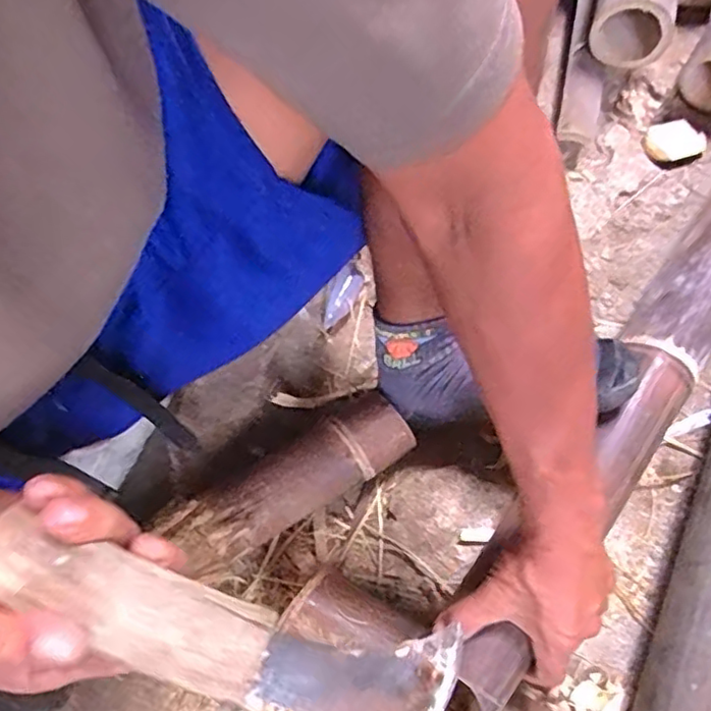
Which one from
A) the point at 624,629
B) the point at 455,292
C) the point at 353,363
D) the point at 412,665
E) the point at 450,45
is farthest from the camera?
the point at 353,363

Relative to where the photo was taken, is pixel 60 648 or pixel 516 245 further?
pixel 516 245

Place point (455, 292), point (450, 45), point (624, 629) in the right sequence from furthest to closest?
point (624, 629) > point (455, 292) > point (450, 45)

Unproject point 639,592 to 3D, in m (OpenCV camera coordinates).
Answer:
(0.258, 0.215, 0.542)

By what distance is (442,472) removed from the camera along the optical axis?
602 millimetres

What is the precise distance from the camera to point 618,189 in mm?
691

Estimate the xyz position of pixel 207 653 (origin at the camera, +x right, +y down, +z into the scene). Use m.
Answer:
(-0.061, 0.124, 0.260)

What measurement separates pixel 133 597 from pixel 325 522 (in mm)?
354

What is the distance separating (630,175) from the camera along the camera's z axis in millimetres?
697

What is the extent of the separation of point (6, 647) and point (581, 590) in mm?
330

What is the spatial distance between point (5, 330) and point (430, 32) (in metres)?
0.203

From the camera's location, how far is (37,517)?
27.5 cm

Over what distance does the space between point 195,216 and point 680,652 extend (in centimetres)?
47.7

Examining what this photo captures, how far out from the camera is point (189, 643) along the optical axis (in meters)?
0.260

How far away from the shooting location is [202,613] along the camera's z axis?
269 millimetres

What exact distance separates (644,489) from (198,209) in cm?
45.6

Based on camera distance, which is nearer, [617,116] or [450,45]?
[450,45]

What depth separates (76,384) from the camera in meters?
0.439

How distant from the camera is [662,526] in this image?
564mm

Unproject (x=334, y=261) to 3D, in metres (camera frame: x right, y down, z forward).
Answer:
(-0.014, -0.069, 0.496)

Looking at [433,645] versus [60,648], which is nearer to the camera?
[60,648]

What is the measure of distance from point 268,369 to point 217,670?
16.60 inches

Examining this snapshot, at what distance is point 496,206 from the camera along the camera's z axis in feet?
0.959
